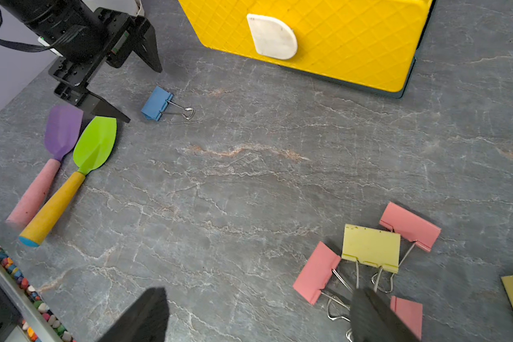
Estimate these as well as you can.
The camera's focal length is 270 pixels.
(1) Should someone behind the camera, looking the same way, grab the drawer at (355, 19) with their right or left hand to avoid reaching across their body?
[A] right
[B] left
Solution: [A] right
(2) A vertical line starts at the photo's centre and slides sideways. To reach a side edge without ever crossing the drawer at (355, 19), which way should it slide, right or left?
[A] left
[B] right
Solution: [A] left
